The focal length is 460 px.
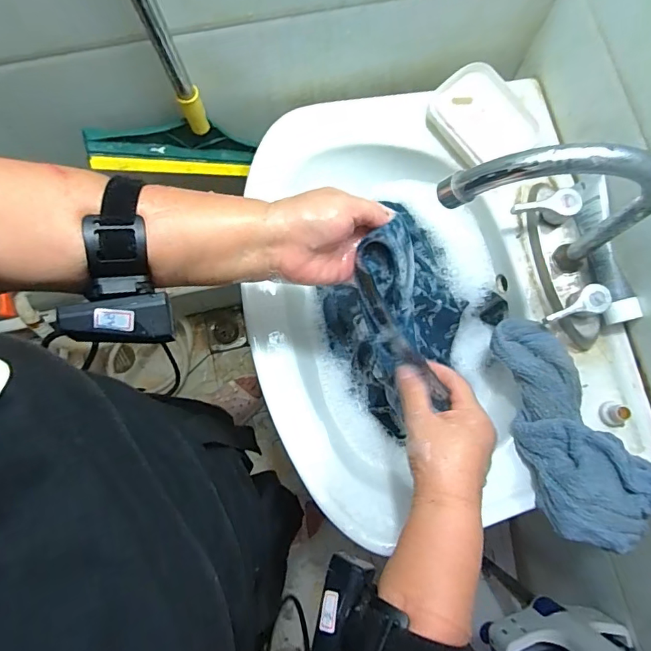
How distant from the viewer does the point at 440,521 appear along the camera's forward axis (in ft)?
1.009

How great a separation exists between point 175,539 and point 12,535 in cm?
7.0

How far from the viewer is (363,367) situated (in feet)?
1.709

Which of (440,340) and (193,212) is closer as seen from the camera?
(193,212)

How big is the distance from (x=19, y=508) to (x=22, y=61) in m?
0.415

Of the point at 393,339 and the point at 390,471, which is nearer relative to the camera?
the point at 393,339

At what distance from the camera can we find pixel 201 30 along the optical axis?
1.375ft

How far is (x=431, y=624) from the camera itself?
0.276m

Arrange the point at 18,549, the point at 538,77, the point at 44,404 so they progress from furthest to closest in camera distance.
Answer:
the point at 538,77 > the point at 44,404 > the point at 18,549

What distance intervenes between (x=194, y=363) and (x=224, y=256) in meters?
0.988

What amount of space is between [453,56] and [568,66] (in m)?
0.122

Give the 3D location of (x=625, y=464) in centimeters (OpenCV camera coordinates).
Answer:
(26.8, 12.4, 40.2)

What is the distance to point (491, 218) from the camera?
1.653ft

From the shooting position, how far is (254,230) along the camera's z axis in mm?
323

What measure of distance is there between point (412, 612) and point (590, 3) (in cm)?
52.6

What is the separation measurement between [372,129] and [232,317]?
0.830m

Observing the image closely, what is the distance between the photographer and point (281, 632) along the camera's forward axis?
108.9 centimetres

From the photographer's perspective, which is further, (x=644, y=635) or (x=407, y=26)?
(x=644, y=635)

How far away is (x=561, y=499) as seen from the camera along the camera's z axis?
1.314 feet

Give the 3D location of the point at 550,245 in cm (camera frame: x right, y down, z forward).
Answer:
(24.0, -8.5, 48.0)

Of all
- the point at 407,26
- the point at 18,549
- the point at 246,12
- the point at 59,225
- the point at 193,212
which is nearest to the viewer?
the point at 18,549

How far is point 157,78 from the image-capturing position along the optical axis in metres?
0.456

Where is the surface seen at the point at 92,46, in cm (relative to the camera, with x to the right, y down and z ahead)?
(-20.9, -25.1, 41.6)
